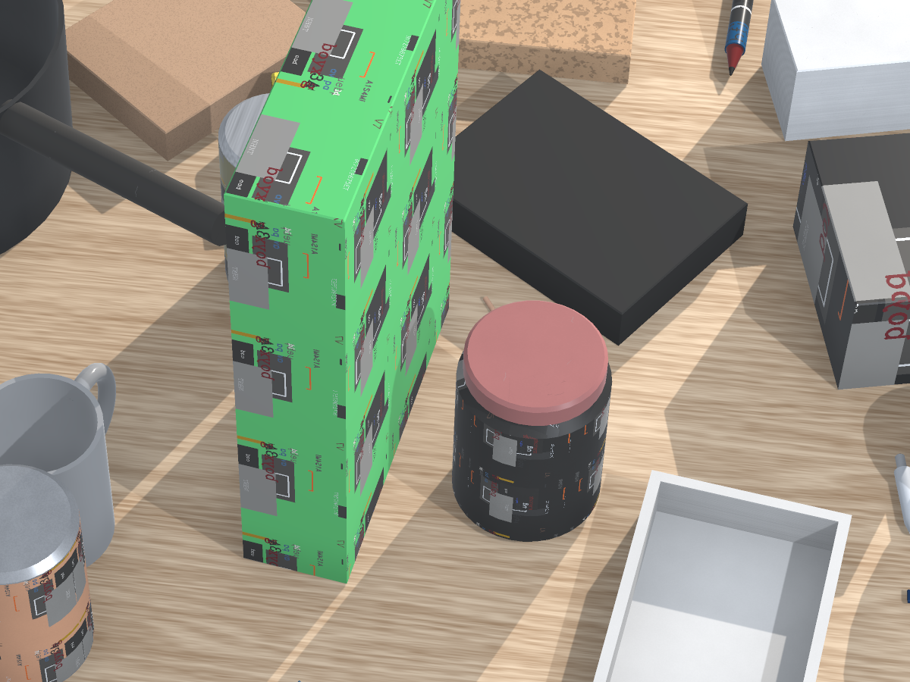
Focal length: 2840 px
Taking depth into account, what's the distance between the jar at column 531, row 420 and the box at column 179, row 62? They're about 0.41 metres apart.
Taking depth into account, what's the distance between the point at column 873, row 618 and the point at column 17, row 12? They're about 0.64 metres apart.
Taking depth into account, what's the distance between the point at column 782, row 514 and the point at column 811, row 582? They're about 0.04 metres apart.
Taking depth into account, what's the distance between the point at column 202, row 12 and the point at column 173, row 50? They're about 0.04 metres apart.
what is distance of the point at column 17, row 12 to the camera Around 1.74 metres.
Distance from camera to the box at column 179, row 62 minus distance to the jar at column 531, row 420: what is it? Depth difference is 0.28 metres.
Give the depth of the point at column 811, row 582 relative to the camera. Maybe 1.55 metres.
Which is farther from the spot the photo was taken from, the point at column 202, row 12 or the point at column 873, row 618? The point at column 202, row 12, it's more distant.
